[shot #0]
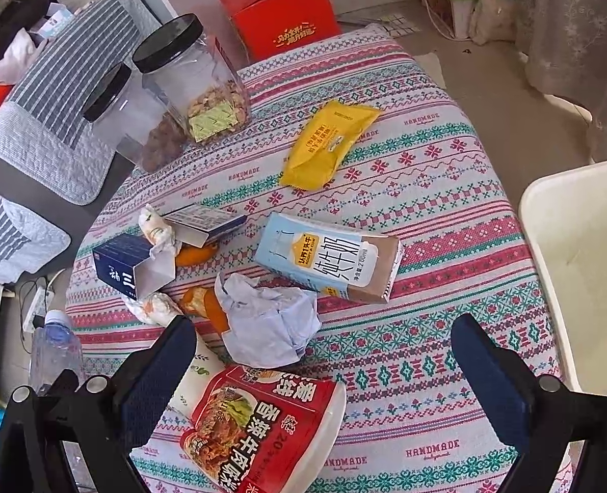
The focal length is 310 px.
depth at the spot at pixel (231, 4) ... 0.67 meters
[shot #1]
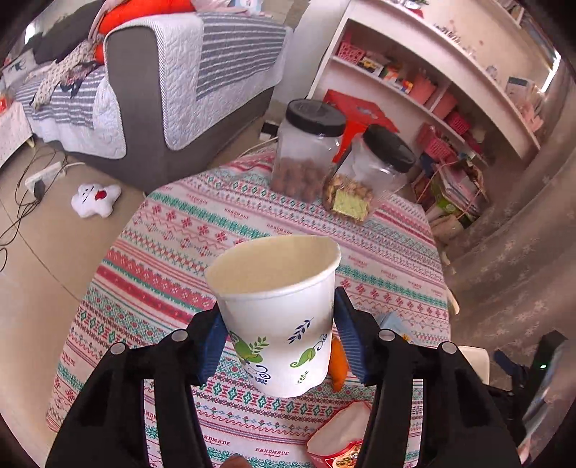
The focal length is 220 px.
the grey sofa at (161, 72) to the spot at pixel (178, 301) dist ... 0.37 meters
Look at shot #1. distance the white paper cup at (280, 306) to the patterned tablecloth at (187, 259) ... 0.24 meters
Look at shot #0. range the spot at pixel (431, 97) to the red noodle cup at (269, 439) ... 0.37 meters
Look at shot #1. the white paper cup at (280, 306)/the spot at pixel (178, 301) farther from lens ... the spot at pixel (178, 301)
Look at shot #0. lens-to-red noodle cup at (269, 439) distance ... 0.17 meters
